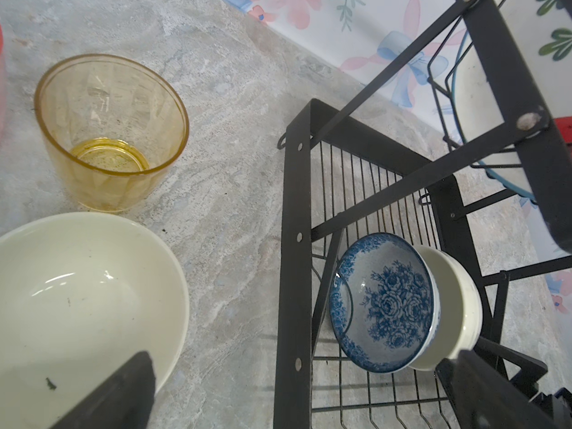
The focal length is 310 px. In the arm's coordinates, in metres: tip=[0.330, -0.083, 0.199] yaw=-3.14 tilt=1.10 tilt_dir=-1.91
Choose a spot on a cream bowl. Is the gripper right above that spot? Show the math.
Cream bowl: pixel (55, 317)
Spot straight below the gripper: (164, 379)
Gap right in the image ≈ -0.079 m
Gap up in the image ≈ 0.033 m
Image right, in the arm's axes = (cos(yaw), sin(yaw)) = (cos(-3.14), sin(-3.14)) = (-1.000, -0.002)
Image up, in the arm's axes = (-sin(yaw), cos(yaw)) = (0.002, -1.000)
Move = gap right × image right + gap up × image up = -0.079 × (-1.000, -0.002) + 0.033 × (0.002, -1.000) = (0.079, -0.033) m
New position = tip + move = (0.330, -0.083) + (0.079, -0.033) = (0.409, -0.116) m
Length of the move = √(0.079² + (-0.033)²) = 0.086 m
Lined up (within 0.02 m)? 0.086 ≥ 0.02, so no
